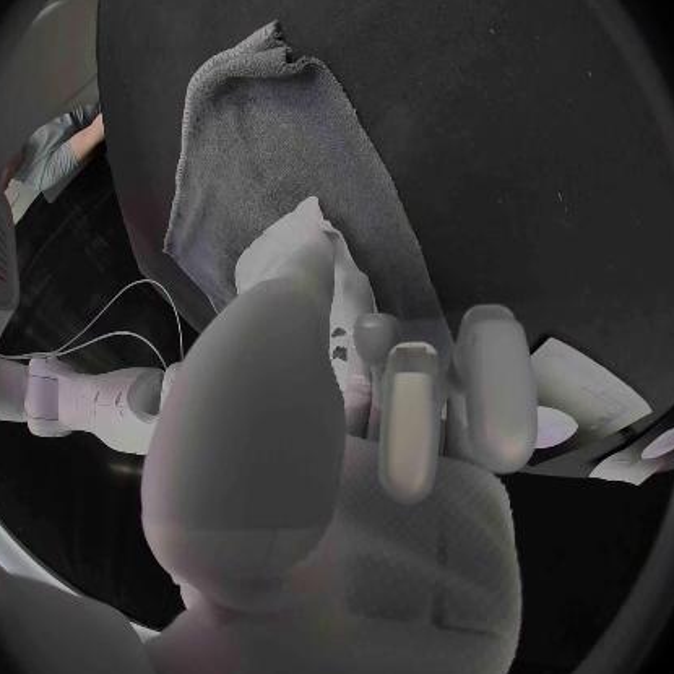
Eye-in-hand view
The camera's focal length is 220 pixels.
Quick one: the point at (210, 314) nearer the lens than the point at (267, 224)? No.
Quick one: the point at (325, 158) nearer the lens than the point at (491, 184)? No.
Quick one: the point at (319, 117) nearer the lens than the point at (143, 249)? Yes.
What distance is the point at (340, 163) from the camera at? 107mm.
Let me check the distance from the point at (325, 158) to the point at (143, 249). 401mm.
